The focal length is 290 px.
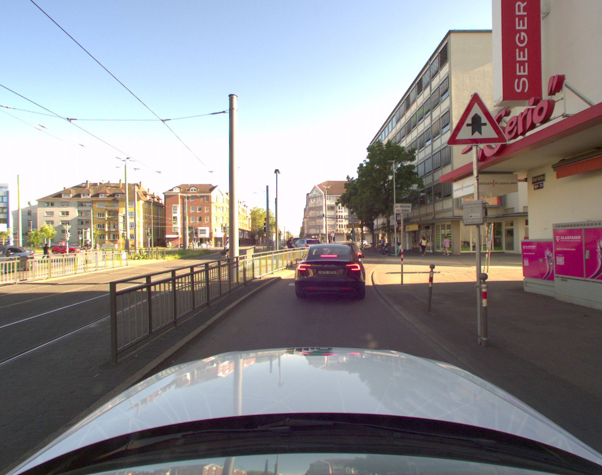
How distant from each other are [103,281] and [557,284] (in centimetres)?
1405

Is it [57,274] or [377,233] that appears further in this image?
[377,233]

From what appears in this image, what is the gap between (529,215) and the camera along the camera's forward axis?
779cm

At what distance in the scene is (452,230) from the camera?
2521 cm

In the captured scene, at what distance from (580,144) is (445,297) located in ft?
13.7

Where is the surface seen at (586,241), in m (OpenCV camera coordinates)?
(5.83, 0.08, 5.73)

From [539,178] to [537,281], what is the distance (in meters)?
2.67

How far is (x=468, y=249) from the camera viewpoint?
25061mm

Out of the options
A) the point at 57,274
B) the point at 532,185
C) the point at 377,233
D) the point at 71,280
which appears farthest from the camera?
the point at 377,233

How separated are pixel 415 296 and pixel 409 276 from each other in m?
4.25

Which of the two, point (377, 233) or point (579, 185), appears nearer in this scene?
point (579, 185)

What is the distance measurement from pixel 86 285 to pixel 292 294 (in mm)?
7296

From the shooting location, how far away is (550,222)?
7.14m

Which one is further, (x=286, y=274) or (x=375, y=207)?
(x=375, y=207)

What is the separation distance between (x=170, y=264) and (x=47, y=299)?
11.3 meters

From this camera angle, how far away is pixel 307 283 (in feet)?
23.0

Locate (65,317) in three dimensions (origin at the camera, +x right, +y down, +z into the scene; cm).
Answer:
(-458, 154, 563)

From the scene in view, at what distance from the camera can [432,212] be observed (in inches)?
1152

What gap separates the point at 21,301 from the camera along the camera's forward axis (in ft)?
24.4

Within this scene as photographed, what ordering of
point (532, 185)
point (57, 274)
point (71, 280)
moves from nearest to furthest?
point (532, 185)
point (71, 280)
point (57, 274)

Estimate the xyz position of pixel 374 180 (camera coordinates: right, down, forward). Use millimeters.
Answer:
(7151, -5392, 27605)

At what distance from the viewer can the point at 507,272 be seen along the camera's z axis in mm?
11890

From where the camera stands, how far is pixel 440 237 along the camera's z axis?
91.3ft
